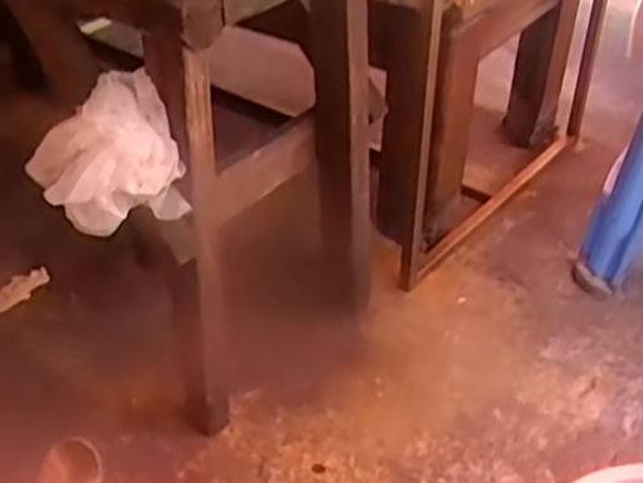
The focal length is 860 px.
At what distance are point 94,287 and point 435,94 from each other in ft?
1.930

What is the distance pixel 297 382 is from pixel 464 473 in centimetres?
25.0

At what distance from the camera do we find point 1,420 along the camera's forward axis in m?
1.154

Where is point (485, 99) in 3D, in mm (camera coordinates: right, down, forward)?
(498, -431, 2647)

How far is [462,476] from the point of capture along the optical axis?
1.060 m

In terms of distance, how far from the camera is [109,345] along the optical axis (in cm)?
125.3

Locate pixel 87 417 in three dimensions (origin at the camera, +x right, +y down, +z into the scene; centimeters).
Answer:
(-31.0, 23.4, 113.2)

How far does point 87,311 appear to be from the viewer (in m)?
1.291

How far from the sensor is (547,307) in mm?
1316

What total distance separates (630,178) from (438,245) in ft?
1.035

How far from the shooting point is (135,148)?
33.60 inches

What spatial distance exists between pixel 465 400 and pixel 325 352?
20.1 centimetres

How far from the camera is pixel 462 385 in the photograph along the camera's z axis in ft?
3.905

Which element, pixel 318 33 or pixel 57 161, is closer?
pixel 57 161

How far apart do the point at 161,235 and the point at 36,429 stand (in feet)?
1.351

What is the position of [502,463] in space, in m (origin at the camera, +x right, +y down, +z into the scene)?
(0.224, 0.275, 1.083)

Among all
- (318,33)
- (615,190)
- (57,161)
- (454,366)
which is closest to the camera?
(57,161)

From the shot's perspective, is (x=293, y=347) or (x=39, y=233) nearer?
(x=293, y=347)

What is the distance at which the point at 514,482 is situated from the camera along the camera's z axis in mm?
1058

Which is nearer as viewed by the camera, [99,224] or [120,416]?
[99,224]

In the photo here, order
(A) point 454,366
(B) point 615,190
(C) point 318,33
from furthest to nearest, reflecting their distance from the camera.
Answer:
1. (B) point 615,190
2. (A) point 454,366
3. (C) point 318,33

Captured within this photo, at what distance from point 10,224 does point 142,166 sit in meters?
0.749

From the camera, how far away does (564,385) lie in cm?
119.1
